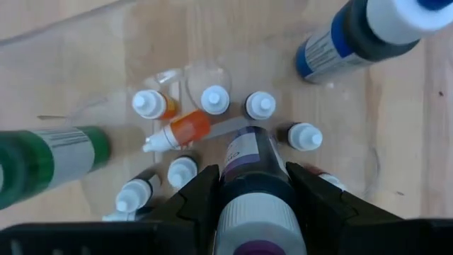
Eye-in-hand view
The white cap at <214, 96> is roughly 1.7 cm across.
